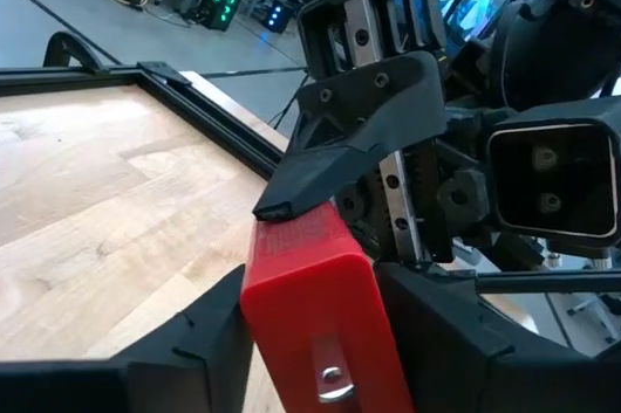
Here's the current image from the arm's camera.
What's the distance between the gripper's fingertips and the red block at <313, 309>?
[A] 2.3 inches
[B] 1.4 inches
B
